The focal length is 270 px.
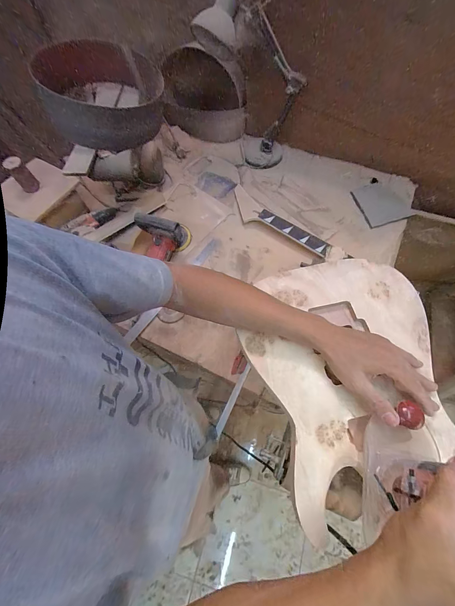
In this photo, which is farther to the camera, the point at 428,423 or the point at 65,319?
the point at 428,423

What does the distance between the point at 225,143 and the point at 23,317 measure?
1023 millimetres

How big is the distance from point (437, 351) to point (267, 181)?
1.23 m

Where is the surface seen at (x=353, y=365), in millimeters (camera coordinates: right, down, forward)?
(163, 81, 347)

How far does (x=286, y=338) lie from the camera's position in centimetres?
40.0

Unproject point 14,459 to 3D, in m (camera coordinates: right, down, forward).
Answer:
(-0.137, 0.101, 0.173)

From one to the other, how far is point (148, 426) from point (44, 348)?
0.18 metres

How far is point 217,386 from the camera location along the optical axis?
4.508 feet

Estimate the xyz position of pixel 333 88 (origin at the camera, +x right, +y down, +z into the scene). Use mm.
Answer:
(296, -599, 750)

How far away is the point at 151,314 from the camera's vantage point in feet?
2.50

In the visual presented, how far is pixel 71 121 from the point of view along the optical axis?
0.64 m

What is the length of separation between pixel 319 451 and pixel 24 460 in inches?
12.99

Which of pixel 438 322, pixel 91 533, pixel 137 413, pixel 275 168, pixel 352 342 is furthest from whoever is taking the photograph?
pixel 438 322

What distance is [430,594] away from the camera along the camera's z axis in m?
0.20

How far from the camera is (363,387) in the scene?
0.34 m

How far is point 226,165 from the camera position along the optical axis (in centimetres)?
102.3

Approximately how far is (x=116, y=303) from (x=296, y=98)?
0.84 metres

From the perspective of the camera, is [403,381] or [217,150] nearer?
[403,381]

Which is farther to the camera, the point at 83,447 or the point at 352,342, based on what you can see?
the point at 352,342

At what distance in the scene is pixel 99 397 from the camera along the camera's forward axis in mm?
256

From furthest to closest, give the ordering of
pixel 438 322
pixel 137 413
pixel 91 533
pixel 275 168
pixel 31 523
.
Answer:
1. pixel 438 322
2. pixel 275 168
3. pixel 137 413
4. pixel 91 533
5. pixel 31 523

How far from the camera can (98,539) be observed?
0.23 m

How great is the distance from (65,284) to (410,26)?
2.716ft
